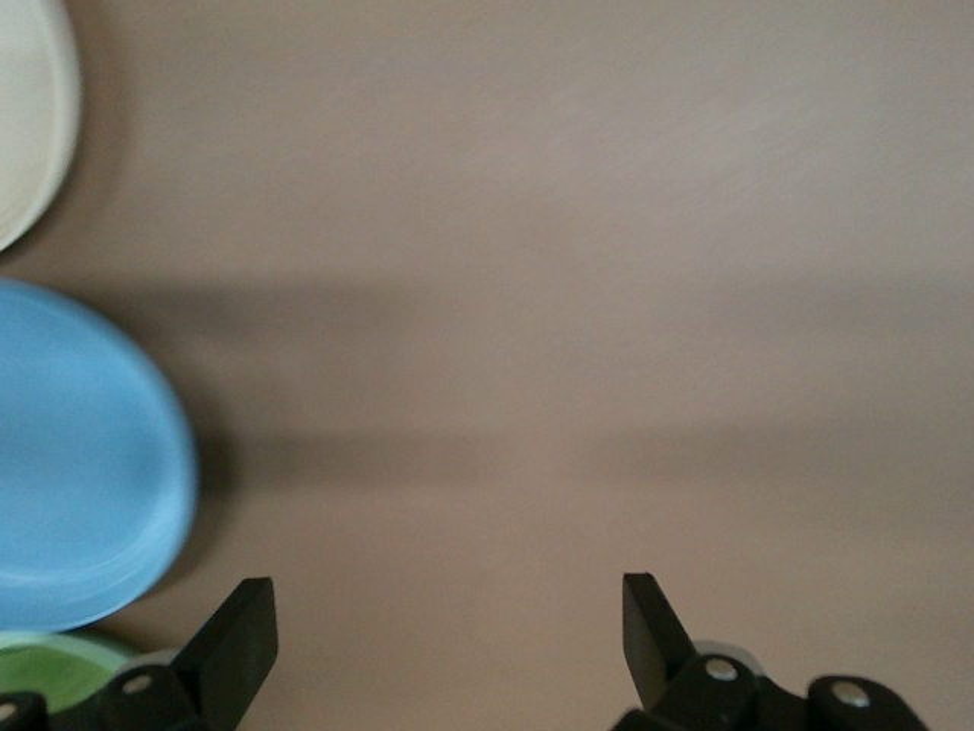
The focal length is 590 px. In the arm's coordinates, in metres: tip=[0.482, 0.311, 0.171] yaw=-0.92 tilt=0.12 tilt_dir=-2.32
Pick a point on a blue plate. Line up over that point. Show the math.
Blue plate: pixel (76, 459)
Going straight down, the gripper lands at: (461, 405)
Offset right in the image ≈ -0.213 m
Offset up in the image ≈ -0.026 m
Image right, in the arm's axes = (cos(yaw), sin(yaw)) = (cos(-0.92), sin(-0.92)) = (0.606, -0.796)
Image up, in the arm's axes = (-sin(yaw), cos(yaw)) = (0.796, 0.606)
Move = offset right × image right + offset up × image up = -0.213 × (0.606, -0.796) + (-0.026) × (0.796, 0.606) = (-0.150, 0.154) m
Target = tip + move = (0.482, 0.311) + (-0.150, 0.154) = (0.332, 0.465) m
Distance to move = √((-0.150)² + 0.154²) = 0.215 m
Lined up already (within 0.02 m)? 0.215 ≥ 0.02, so no
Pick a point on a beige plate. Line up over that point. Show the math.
Beige plate: pixel (23, 124)
Going straight down, the gripper lands at: (461, 405)
Offset right in the image ≈ -0.205 m
Offset up in the image ≈ 0.146 m
Image right, in the arm's axes = (cos(yaw), sin(yaw)) = (cos(-0.92), sin(-0.92)) = (0.606, -0.796)
Image up, in the arm's axes = (-sin(yaw), cos(yaw)) = (0.796, 0.606)
Move = offset right × image right + offset up × image up = -0.205 × (0.606, -0.796) + 0.146 × (0.796, 0.606) = (-0.008, 0.252) m
Target = tip + move = (0.482, 0.311) + (-0.008, 0.252) = (0.474, 0.563) m
Distance to move = √((-0.008)² + 0.252²) = 0.252 m
Lined up already (within 0.02 m)? 0.252 ≥ 0.02, so no
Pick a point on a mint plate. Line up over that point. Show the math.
Mint plate: pixel (46, 663)
Going straight down, the gripper lands at: (461, 405)
Offset right in the image ≈ -0.251 m
Offset up in the image ≈ -0.155 m
Image right, in the arm's axes = (cos(yaw), sin(yaw)) = (cos(-0.92), sin(-0.92)) = (0.606, -0.796)
Image up, in the arm's axes = (-sin(yaw), cos(yaw)) = (0.796, 0.606)
Move = offset right × image right + offset up × image up = -0.251 × (0.606, -0.796) + (-0.155) × (0.796, 0.606) = (-0.275, 0.106) m
Target = tip + move = (0.482, 0.311) + (-0.275, 0.106) = (0.207, 0.417) m
Distance to move = √((-0.275)² + 0.106²) = 0.295 m
Lined up already (within 0.02 m)? 0.295 ≥ 0.02, so no
